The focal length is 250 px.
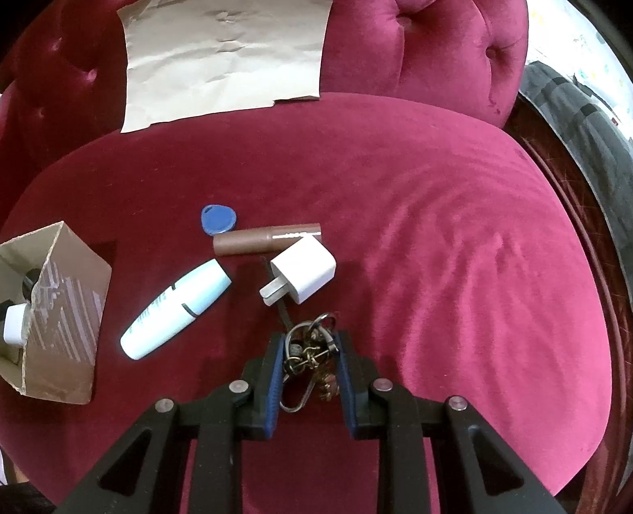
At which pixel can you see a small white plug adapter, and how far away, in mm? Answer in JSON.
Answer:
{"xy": [305, 270], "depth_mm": 142}

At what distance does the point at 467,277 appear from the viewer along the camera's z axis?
0.577 ft

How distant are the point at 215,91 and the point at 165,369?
0.35m

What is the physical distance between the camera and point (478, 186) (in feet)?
0.75

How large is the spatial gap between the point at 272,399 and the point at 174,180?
22.3 cm

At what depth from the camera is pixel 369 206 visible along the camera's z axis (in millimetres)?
198

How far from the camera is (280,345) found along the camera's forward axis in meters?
0.10

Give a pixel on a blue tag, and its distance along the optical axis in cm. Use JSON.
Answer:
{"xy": [218, 220], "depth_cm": 18.2}

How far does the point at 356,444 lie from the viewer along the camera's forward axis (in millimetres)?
116

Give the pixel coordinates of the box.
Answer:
(67,317)

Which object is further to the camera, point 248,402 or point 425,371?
point 425,371

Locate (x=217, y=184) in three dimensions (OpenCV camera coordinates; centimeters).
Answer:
(-8.8, -6.6, 20.6)

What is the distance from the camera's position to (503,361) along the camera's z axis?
0.475ft

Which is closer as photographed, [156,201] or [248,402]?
[248,402]

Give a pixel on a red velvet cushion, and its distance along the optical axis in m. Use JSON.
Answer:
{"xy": [437, 236], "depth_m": 0.191}

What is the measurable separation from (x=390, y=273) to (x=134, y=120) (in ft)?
1.36

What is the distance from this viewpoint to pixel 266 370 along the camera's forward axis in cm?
8.1

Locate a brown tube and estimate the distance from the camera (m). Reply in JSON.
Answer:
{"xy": [268, 240], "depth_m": 0.165}

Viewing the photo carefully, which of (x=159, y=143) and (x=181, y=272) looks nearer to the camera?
(x=181, y=272)

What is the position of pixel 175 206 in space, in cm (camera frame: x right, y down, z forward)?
(-12.4, -4.6, 19.3)

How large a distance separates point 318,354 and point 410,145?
245mm

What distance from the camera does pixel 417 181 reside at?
0.715 feet
